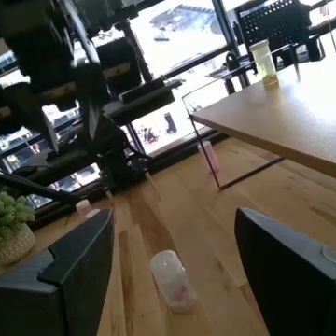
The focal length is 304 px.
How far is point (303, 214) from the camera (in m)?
0.381
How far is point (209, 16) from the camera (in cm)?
344.7
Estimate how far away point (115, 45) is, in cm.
33.3
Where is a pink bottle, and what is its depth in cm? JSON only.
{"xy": [172, 278], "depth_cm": 31.3}
